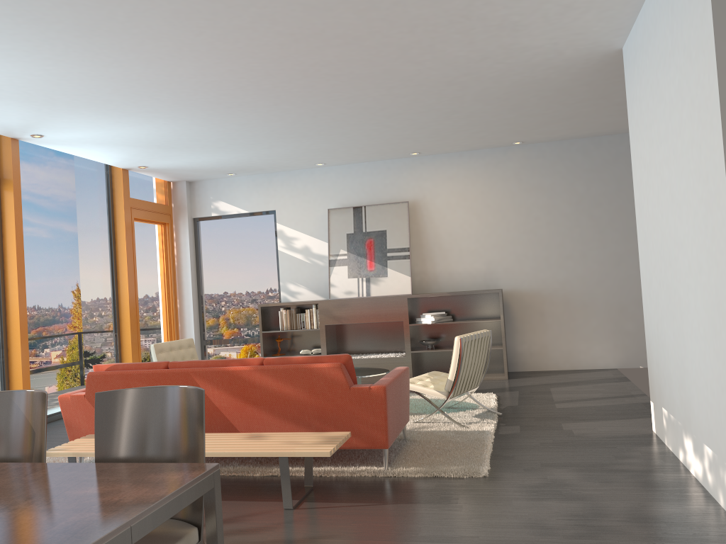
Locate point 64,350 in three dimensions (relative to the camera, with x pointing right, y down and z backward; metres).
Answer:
(-3.58, 1.01, -7.55)

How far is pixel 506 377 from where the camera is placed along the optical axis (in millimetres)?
8108

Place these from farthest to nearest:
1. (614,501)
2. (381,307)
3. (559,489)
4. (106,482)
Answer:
(381,307) → (559,489) → (614,501) → (106,482)

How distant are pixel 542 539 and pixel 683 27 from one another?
2846 millimetres

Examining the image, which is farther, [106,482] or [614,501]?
[614,501]

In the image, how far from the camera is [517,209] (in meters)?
8.76

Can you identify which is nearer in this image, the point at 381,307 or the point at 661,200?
the point at 661,200

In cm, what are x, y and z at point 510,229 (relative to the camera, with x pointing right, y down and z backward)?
(207, -52, -878)

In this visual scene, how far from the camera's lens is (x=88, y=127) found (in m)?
6.52

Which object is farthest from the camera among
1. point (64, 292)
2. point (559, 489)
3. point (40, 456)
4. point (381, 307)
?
point (381, 307)

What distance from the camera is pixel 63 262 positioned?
25.0 feet

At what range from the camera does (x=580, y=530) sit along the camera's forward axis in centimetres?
321

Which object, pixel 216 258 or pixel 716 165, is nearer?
pixel 716 165

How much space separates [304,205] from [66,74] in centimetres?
479

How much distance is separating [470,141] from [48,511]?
7282 millimetres

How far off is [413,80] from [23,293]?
4658 millimetres

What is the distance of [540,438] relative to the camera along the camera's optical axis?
16.7ft

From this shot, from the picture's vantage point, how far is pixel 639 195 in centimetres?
494

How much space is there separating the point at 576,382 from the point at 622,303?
157cm

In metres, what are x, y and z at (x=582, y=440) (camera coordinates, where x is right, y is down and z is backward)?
(1.72, 1.37, -4.94)

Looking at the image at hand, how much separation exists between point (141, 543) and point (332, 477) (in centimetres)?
235

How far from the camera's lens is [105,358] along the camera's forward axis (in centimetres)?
827

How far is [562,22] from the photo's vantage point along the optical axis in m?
4.58
